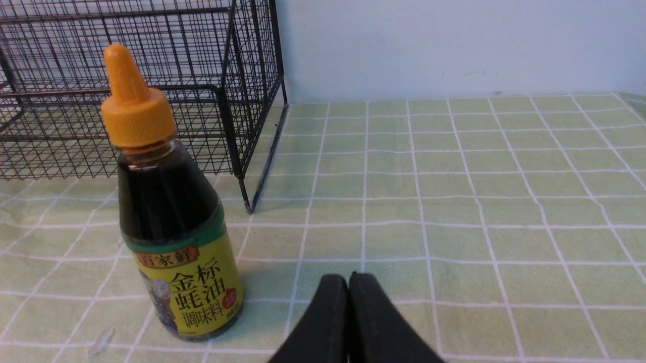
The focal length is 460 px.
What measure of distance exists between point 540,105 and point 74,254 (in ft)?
1.659

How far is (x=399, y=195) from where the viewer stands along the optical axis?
1.349ft

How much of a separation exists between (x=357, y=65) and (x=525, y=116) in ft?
0.655

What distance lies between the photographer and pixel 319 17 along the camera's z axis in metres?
0.511

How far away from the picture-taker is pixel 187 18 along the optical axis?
52.6 cm

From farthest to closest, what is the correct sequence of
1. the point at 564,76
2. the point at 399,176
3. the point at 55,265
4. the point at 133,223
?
the point at 564,76 > the point at 399,176 > the point at 55,265 > the point at 133,223

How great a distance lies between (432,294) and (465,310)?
2.4cm

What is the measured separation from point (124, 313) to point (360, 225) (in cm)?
18.8

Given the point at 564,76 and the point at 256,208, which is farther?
the point at 564,76

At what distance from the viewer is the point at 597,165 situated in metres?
0.433

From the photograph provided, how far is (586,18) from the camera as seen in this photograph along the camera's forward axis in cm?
49.9

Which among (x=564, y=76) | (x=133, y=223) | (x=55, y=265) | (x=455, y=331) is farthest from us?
(x=564, y=76)

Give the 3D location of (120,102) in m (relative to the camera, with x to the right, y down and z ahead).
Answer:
(-0.095, -0.039, 0.215)

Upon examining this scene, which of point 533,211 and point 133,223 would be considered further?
point 533,211

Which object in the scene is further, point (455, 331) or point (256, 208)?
point (256, 208)

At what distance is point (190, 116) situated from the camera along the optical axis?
0.564 metres

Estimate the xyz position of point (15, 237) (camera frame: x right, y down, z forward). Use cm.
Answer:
(-26.1, 4.4, 38.9)

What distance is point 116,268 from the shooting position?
1.164 feet

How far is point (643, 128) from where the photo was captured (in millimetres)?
485

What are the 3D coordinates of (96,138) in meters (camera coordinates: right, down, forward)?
(-0.253, -0.053, 0.514)

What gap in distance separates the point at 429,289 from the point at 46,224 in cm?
33.0

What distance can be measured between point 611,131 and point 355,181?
0.281 meters

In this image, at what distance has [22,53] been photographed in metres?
0.566
